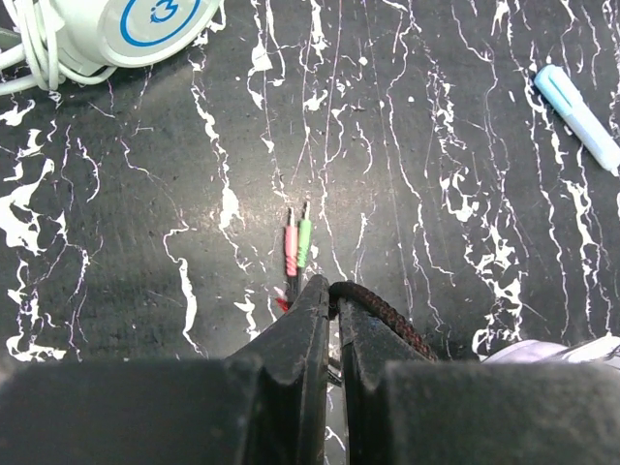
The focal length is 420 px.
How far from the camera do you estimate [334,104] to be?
1.047ft

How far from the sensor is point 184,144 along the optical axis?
29.0cm

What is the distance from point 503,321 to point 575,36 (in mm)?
283

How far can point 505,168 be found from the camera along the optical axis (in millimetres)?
357

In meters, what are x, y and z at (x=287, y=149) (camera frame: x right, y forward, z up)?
(-0.016, 0.308, 0.060)

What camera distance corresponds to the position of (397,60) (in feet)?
1.097

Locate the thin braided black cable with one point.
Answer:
(392, 321)

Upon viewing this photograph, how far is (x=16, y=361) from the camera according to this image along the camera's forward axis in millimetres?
260

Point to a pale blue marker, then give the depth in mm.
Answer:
[576, 116], 365 mm

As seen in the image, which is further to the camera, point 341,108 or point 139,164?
point 341,108

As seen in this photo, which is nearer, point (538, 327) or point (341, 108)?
point (341, 108)

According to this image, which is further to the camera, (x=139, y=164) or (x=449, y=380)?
(x=139, y=164)

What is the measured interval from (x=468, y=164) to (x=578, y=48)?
0.583ft

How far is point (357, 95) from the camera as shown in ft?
1.063

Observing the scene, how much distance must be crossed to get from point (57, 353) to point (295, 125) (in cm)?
21.5

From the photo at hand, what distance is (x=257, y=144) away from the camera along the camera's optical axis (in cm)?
30.3

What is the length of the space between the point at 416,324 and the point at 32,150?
0.948 feet

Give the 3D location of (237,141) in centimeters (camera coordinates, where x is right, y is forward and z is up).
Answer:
(-5.0, 29.9, 6.4)

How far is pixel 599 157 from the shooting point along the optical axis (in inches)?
14.86
